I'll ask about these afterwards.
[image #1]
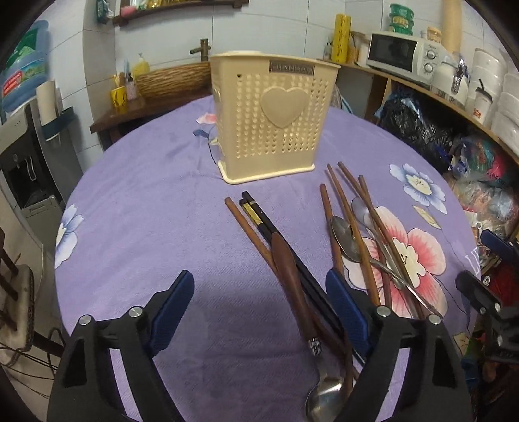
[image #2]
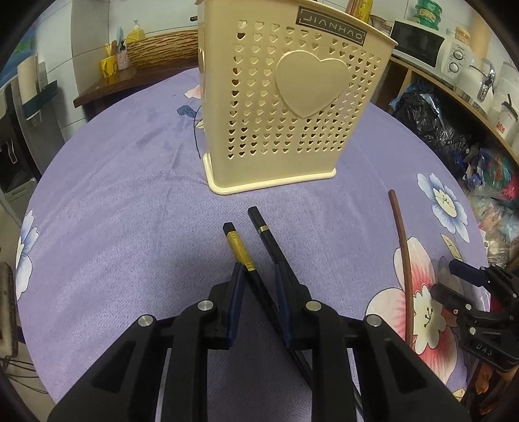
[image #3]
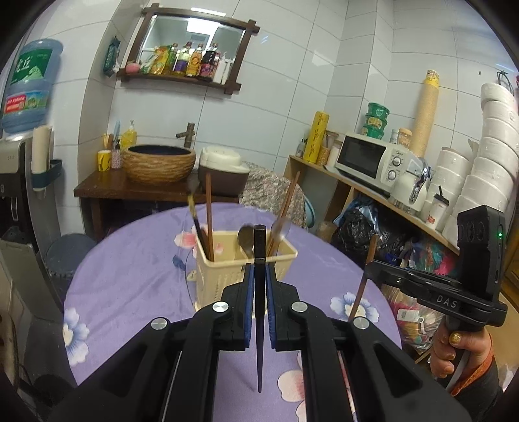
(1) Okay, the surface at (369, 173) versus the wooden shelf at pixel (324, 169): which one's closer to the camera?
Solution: the surface at (369, 173)
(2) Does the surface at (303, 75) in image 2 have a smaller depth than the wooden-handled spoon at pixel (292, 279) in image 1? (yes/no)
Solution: yes
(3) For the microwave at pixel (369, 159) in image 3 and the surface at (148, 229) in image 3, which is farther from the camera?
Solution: the microwave at pixel (369, 159) in image 3
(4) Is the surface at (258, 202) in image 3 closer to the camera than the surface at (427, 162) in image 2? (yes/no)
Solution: no
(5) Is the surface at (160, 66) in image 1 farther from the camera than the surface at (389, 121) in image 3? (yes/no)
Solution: no
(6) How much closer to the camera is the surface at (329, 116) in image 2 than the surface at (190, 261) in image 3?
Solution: 29.7 cm
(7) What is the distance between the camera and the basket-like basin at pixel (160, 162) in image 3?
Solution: approx. 72.6 cm
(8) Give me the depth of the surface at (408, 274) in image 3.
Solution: approx. 13.9 cm
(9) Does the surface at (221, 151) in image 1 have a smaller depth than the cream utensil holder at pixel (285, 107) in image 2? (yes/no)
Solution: no
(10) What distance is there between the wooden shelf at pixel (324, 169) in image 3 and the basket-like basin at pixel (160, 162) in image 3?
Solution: approx. 88.5 cm
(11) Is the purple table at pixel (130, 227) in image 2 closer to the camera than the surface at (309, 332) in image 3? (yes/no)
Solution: no
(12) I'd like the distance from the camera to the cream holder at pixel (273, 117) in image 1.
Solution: approx. 19.4 cm
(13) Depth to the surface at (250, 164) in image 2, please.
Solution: approx. 15.2 cm
